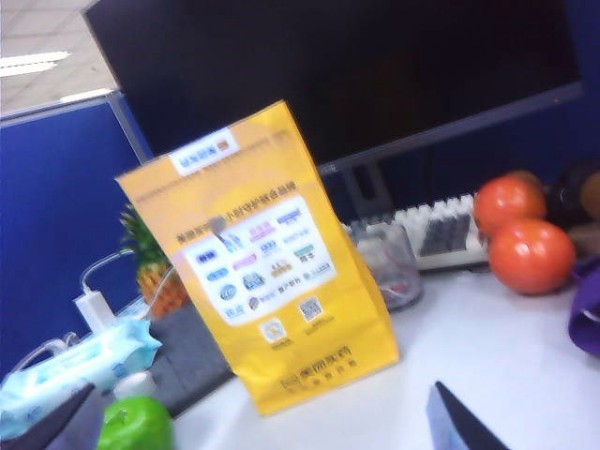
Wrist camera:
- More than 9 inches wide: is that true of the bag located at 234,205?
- No.
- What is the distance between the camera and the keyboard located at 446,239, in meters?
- Estimated at 0.552 meters.
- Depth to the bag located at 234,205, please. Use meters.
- 0.368 meters, roughly.
